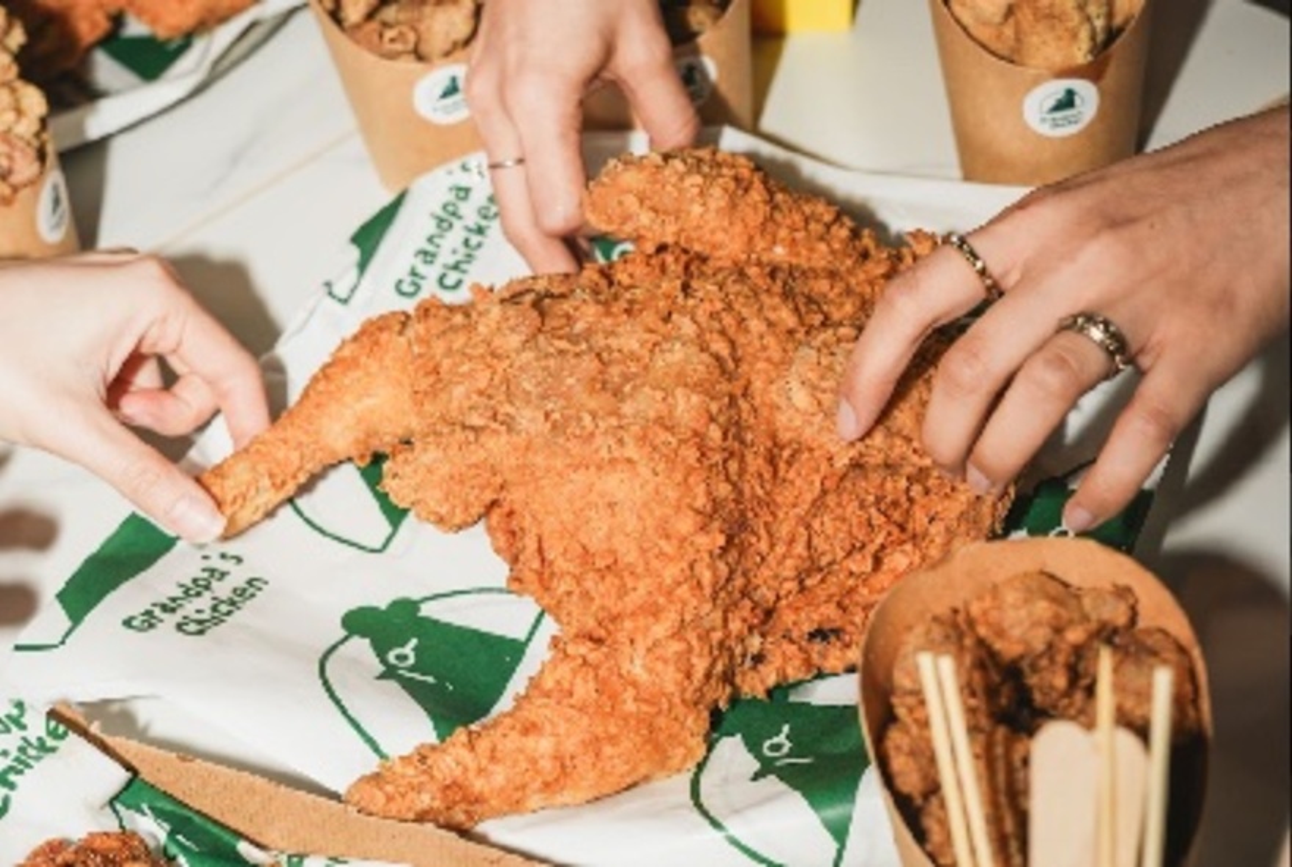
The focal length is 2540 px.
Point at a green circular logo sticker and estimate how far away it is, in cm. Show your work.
Location: (53, 209)
Endpoints: (52, 243), (56, 169)
Apparent size = sqrt((56 - 52)**2 + (243 - 169)**2) = 74 px
True size ~ 2.8 cm
Depth = focal length * true size / apparent size = 2540 * 2.8 / 74 = 96.1 cm
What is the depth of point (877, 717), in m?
0.681
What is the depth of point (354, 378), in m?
0.837
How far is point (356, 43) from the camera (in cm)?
96.1
